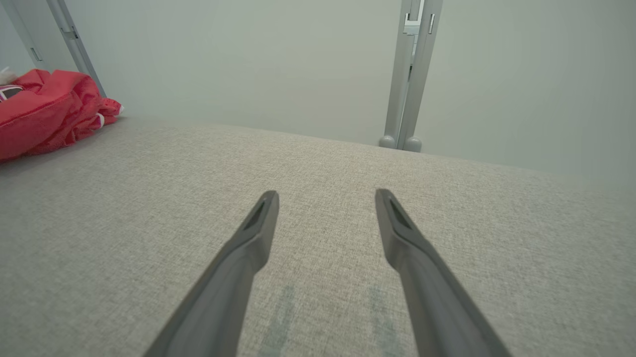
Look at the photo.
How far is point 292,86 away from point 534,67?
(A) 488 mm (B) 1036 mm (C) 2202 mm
A
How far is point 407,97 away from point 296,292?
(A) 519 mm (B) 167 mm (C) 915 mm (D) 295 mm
A
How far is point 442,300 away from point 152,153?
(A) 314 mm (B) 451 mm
A
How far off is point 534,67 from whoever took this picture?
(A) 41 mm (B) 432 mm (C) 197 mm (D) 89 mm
B
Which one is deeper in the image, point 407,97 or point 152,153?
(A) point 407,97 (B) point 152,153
A
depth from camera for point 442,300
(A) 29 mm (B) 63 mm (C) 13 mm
B
